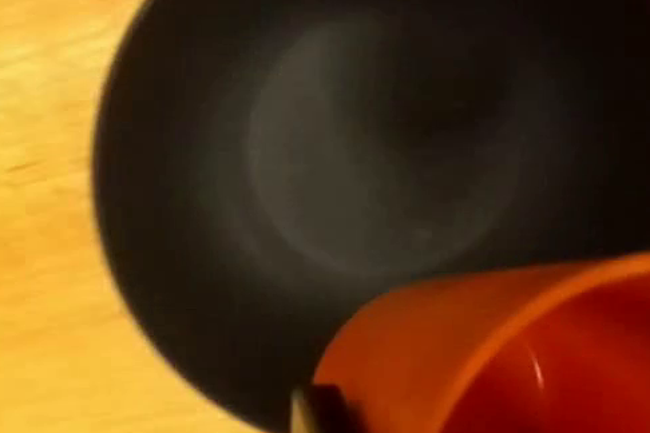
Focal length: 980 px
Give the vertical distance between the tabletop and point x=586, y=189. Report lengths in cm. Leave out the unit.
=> 1.9
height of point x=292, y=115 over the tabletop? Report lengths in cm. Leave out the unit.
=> 0.0
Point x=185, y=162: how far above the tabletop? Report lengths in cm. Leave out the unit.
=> 2.5
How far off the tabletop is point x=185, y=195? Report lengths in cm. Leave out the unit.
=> 2.6
